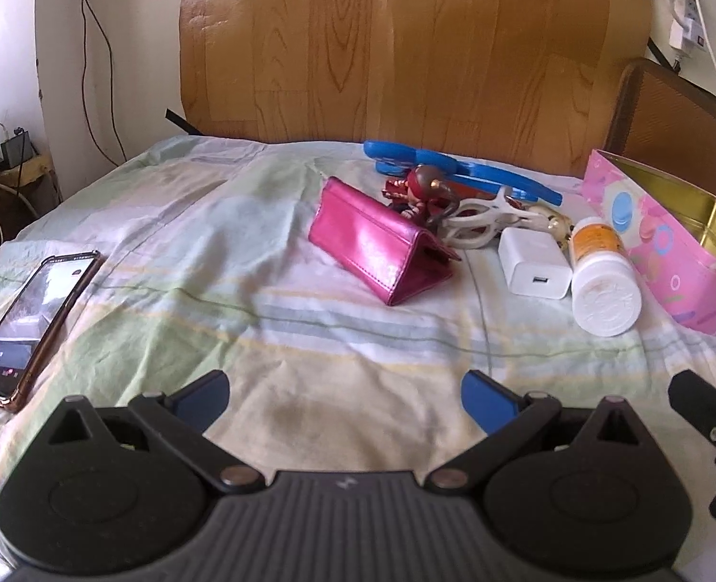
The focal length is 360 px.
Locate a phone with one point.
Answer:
(33, 322)

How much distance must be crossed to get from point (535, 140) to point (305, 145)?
0.359 metres

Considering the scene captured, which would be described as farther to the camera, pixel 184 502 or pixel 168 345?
pixel 168 345

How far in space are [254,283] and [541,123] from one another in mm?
490

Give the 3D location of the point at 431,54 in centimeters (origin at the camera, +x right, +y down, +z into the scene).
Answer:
(10.7, -33.1, 41.3)

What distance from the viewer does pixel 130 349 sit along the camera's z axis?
6.41 inches

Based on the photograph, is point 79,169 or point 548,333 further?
point 79,169

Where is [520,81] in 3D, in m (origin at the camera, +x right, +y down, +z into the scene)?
(0.243, -0.307, 0.417)

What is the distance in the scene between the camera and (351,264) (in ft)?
0.763

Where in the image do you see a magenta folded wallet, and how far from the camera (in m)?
[381, 241], 0.214 m

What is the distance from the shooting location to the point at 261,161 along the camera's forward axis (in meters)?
0.412

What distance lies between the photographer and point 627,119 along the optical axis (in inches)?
15.57

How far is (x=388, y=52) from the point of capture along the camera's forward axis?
420 mm

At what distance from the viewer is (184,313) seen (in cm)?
18.7

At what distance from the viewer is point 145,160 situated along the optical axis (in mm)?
462

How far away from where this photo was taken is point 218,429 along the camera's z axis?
0.465 ft

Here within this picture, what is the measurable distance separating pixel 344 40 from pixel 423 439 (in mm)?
504

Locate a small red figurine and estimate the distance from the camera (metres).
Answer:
[422,188], 0.260 metres

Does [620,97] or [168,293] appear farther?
[620,97]

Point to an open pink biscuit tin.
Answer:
(663, 241)

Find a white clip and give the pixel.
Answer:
[486,217]

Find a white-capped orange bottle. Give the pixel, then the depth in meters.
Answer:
(603, 279), 0.182 meters

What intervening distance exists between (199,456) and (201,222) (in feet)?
0.869
